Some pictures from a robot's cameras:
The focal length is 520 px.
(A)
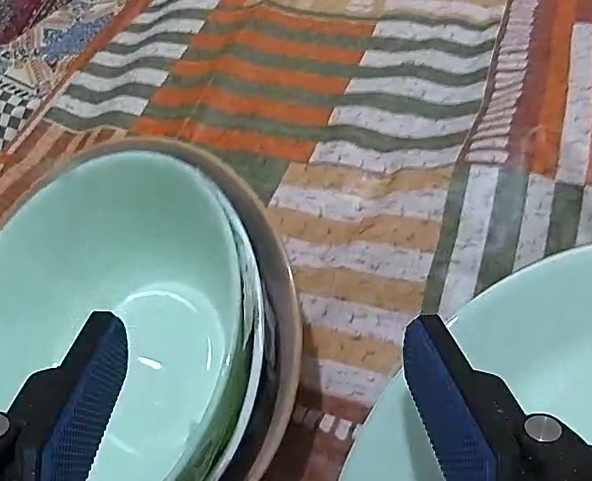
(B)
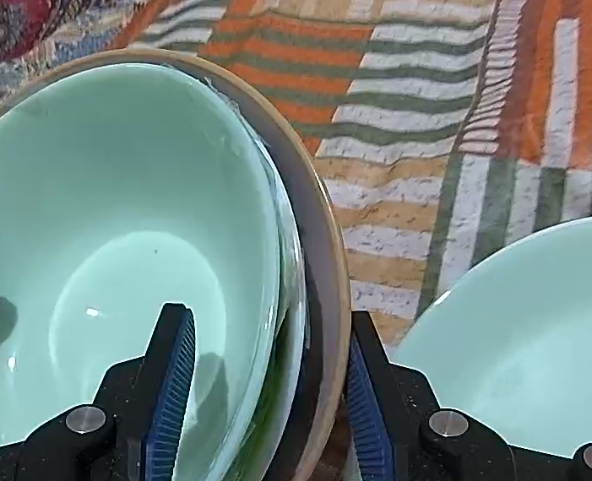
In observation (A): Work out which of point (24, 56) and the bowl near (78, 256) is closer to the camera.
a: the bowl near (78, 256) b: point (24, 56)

a

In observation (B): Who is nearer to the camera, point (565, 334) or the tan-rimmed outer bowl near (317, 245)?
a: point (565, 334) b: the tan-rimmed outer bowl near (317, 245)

b

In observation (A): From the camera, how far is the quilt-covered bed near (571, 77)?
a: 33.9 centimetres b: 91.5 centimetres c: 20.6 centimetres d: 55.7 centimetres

c

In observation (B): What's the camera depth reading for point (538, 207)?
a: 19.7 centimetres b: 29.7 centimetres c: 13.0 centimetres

a

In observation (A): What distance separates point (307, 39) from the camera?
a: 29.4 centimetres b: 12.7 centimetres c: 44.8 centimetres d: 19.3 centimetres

a

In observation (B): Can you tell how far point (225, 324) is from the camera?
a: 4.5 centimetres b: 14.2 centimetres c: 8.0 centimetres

b

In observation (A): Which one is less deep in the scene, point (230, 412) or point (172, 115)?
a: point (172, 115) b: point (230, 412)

b

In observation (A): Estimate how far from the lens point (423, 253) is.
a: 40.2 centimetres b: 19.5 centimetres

b

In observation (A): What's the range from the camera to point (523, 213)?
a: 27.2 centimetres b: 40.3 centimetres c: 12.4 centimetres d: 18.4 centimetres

d

